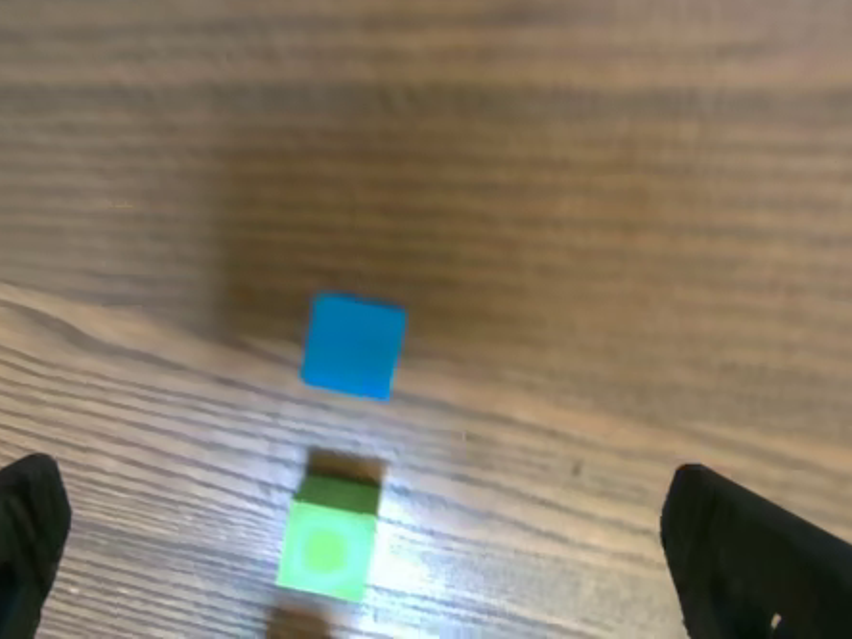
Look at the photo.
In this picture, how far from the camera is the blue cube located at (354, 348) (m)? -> 0.19 m
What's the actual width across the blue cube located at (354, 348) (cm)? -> 3 cm
